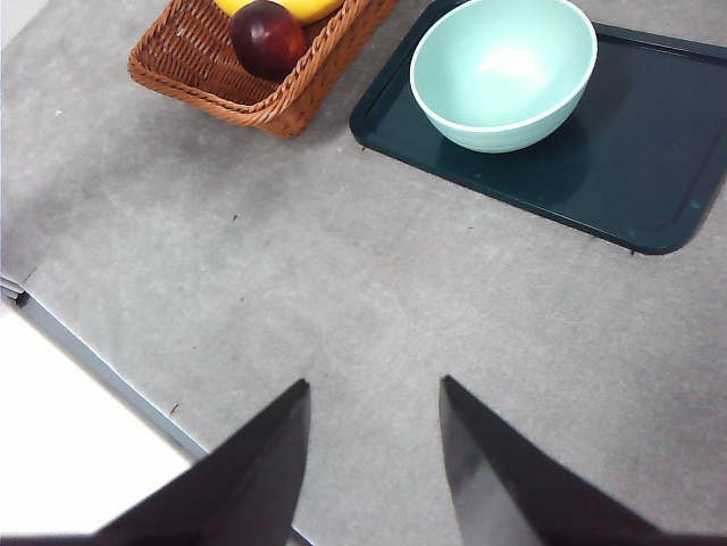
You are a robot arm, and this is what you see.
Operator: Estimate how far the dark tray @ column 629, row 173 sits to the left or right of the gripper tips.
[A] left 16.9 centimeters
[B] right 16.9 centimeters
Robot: B
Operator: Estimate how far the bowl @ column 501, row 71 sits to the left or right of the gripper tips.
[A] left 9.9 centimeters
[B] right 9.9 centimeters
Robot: B
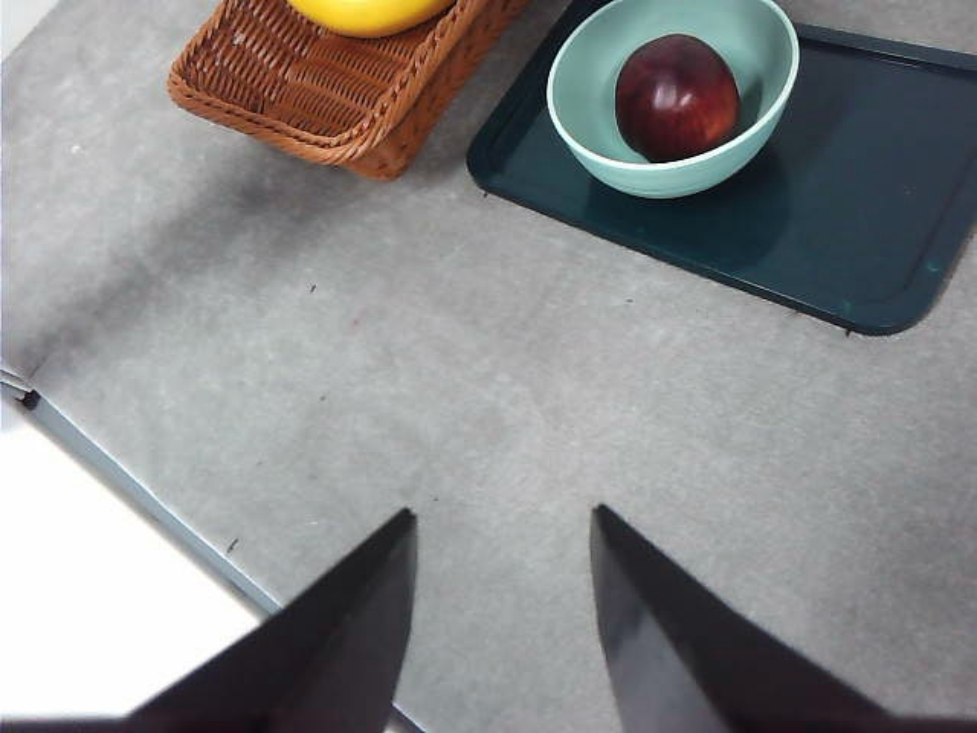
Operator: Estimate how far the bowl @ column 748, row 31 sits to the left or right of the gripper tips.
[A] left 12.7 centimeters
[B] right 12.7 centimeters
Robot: B
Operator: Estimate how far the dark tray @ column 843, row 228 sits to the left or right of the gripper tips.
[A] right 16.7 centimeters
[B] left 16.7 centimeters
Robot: A
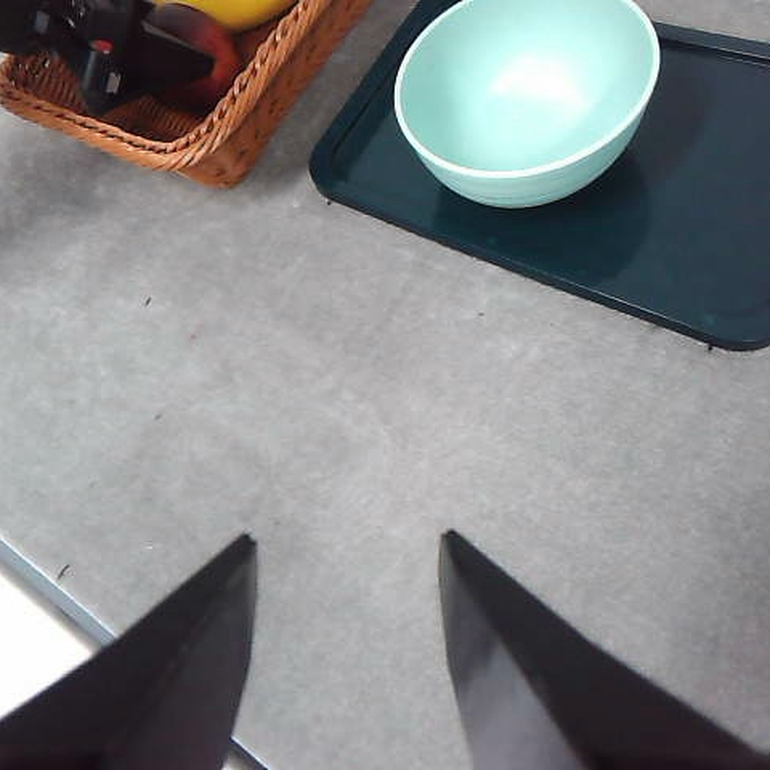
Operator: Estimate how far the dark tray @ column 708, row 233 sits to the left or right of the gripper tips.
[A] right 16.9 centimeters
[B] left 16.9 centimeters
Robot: A
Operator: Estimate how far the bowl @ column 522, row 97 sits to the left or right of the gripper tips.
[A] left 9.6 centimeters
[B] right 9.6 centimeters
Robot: B
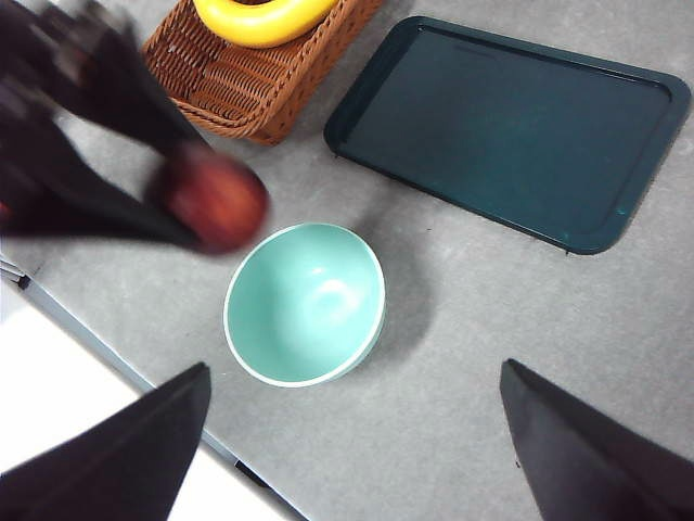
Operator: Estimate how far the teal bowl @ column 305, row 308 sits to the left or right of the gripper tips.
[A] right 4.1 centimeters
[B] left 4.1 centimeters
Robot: B
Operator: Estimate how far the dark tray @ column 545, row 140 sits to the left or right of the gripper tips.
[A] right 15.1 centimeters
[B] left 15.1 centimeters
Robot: A
